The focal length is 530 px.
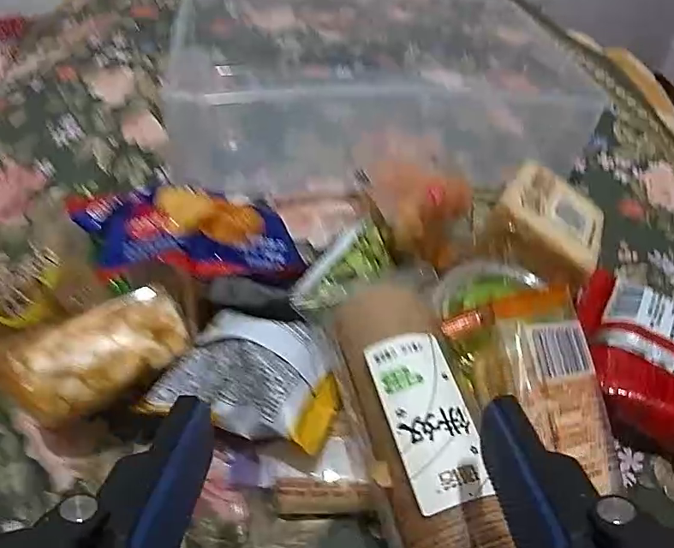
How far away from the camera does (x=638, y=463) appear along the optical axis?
0.189 m

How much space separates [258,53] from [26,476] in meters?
0.331

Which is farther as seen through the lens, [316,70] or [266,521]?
[316,70]

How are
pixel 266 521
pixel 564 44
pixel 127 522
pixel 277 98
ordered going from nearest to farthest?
1. pixel 127 522
2. pixel 266 521
3. pixel 277 98
4. pixel 564 44

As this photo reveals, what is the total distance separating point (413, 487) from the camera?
137 mm

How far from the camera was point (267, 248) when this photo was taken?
0.689ft

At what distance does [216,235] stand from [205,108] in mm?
78

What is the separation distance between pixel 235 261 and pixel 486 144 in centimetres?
16.6

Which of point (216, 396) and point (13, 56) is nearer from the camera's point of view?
point (216, 396)

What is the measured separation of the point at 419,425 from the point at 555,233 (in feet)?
0.410

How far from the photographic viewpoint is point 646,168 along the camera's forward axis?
34.7cm

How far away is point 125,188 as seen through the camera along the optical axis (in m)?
0.294

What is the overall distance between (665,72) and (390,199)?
2449mm

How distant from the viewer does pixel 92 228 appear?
0.714ft

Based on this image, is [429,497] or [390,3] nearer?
[429,497]

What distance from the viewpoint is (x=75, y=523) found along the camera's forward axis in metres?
0.069

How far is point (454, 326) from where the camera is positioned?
0.617 feet

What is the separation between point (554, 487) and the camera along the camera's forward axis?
0.262 feet

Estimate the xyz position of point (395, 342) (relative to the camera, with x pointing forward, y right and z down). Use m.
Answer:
(0.170, 0.019, 0.022)

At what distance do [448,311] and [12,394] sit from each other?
0.561ft

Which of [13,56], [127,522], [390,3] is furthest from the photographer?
[13,56]

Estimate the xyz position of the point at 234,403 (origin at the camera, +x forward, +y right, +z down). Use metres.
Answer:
(0.174, -0.035, 0.044)

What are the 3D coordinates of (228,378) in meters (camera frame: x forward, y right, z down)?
(0.177, -0.038, 0.036)
